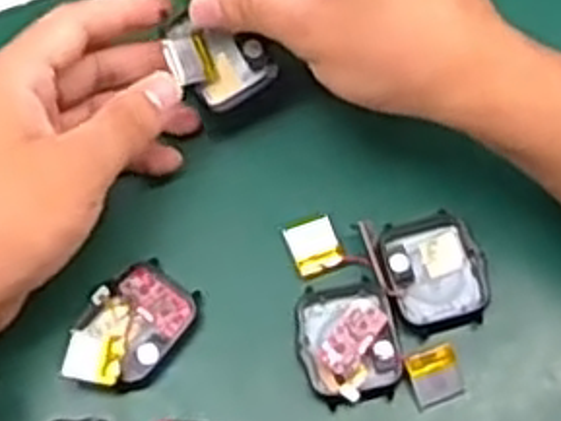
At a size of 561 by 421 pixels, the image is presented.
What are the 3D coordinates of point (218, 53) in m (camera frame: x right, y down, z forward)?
(-0.025, -0.063, 0.447)

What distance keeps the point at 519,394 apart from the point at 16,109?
0.216 metres

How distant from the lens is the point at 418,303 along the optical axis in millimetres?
431

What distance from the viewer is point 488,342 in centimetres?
43.1

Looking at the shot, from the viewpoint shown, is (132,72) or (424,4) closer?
(424,4)

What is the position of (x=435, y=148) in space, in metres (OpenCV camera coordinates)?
(0.064, -0.025, 0.453)

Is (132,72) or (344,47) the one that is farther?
(132,72)

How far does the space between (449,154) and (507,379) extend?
0.094 metres

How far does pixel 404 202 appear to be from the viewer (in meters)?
0.446

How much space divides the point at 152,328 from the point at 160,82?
0.095m

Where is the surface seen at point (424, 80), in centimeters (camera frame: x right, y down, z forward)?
(5.1, -4.6, 39.2)

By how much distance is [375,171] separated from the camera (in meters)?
0.455

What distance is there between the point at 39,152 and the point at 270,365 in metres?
0.124

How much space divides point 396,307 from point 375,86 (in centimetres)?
8.9

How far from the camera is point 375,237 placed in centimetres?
43.8

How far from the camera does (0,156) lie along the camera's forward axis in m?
0.381

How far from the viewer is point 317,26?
1.312ft

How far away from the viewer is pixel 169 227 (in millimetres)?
454

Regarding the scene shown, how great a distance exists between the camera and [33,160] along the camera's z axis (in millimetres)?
380

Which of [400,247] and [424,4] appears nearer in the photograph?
[424,4]

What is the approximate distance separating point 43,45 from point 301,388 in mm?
162
